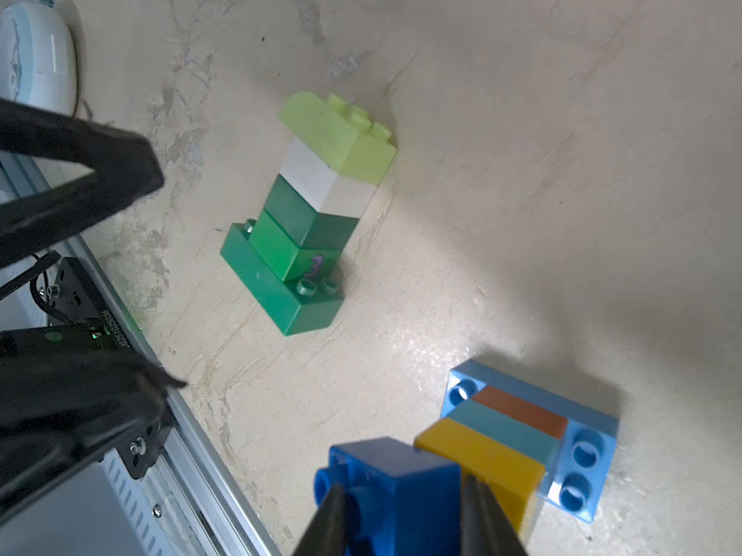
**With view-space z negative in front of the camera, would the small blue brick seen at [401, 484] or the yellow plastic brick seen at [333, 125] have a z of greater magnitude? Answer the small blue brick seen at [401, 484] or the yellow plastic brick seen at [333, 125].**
the yellow plastic brick

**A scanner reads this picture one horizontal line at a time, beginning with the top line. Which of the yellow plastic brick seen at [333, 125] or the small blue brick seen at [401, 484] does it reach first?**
the yellow plastic brick

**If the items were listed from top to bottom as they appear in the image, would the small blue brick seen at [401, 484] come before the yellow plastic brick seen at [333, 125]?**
no

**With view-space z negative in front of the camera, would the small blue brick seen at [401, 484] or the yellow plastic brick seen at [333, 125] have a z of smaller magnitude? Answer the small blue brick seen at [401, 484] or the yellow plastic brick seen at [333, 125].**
the small blue brick

